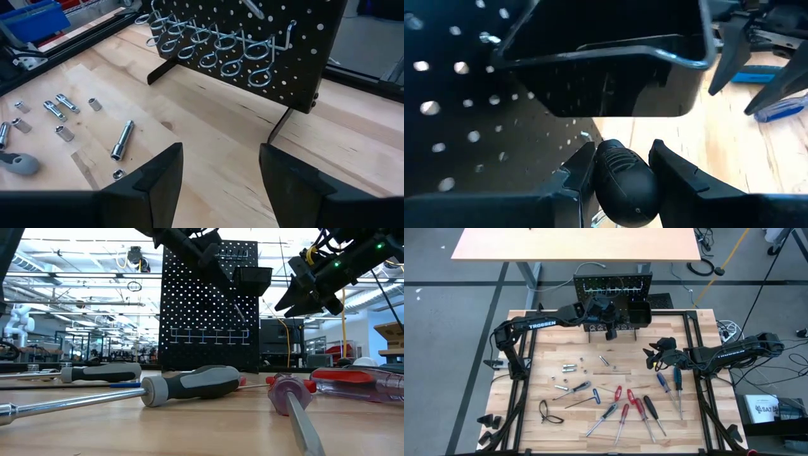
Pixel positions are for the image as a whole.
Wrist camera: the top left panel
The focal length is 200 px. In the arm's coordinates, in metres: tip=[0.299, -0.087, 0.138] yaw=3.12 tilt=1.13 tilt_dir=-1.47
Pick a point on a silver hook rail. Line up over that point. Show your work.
Silver hook rail: at (217, 46)
Spot straight below the gripper: (248, 225)
Gap right in the picture ≈ -0.006 m
Gap up in the picture ≈ 0.211 m
Picture right, in the arm's axes = (cos(yaw), sin(yaw)) = (cos(3.12), sin(3.12)) = (-1.000, 0.022)
Picture up, in the arm's axes = (-sin(yaw), cos(yaw)) = (-0.022, -1.000)
Move = gap right × picture right + gap up × picture up = -0.006 × (-1.000, 0.022) + 0.211 × (-0.022, -1.000) = (0.001, -0.211) m
Goal = tip + move = (0.299, -0.087) + (0.001, -0.211) = (0.300, -0.298) m
Distance to move = √(0.001² + (-0.211)²) = 0.211 m
Lined up before moving (within 0.02 m)? 0.211 ≥ 0.02, so no
